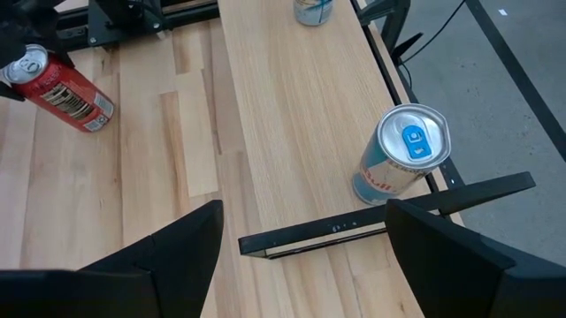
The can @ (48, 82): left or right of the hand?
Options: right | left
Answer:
left
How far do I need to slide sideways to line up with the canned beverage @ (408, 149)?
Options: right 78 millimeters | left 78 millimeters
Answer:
right 78 millimeters
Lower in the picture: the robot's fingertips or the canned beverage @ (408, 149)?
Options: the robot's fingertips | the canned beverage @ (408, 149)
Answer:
the robot's fingertips
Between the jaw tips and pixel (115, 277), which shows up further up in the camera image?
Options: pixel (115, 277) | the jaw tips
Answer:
the jaw tips
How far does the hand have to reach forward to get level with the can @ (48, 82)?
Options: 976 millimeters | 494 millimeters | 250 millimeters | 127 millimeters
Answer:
250 millimeters
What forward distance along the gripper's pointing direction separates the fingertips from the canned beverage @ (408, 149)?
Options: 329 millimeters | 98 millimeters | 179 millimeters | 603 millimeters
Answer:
98 millimeters
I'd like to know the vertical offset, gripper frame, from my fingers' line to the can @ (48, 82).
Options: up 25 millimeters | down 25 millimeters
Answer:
up 25 millimeters
